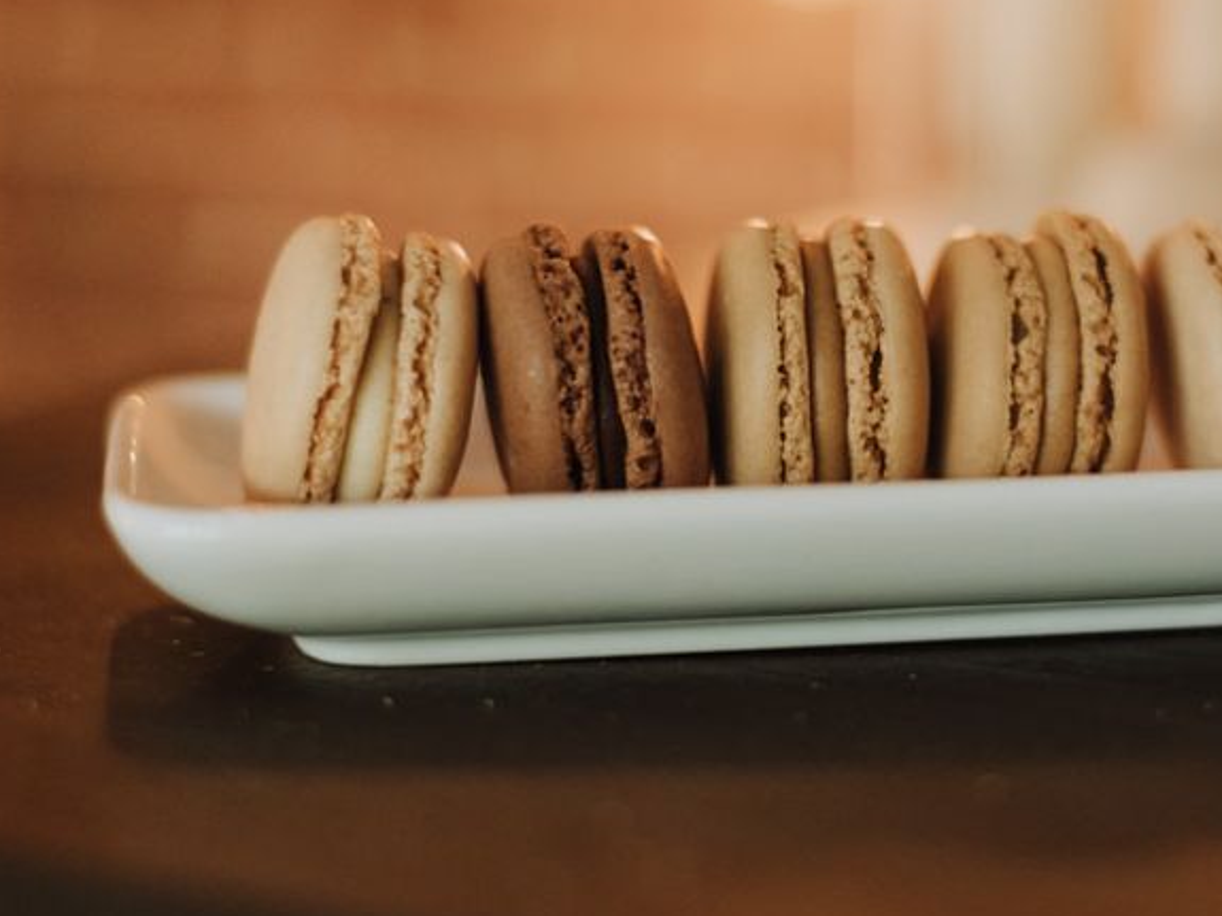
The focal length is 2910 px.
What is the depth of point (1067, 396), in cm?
46.1
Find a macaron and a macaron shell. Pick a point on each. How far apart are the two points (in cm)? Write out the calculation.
Macaron: pixel (360, 366), depth ≈ 44.9 cm
Macaron shell: pixel (309, 358), depth ≈ 44.9 cm
Offset across the image ≈ 0.8 cm
Depth offset = 44.9 − 44.9 = 0.0 cm
Total distance = √(offset across the image² + depth offset²) = √(0.8² + 0.0²) = 0.8 cm
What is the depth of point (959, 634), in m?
0.450
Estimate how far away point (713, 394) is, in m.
0.465
